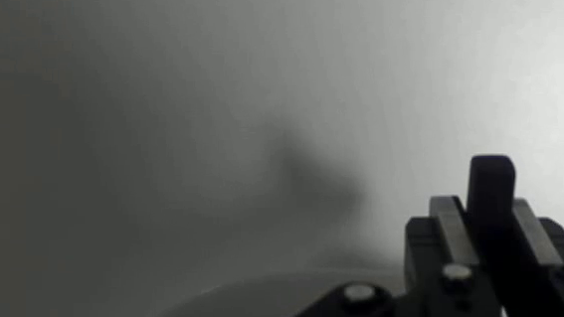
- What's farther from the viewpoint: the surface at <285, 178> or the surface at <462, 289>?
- The surface at <285, 178>.
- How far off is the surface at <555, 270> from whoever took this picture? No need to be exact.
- 0.12 meters.
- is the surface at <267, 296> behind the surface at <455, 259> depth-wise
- Yes.
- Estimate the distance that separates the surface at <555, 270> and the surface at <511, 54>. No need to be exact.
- 0.12 meters.
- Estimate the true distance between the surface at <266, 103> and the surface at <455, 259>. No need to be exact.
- 0.11 meters.
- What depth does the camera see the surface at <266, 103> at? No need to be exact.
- 0.22 meters.
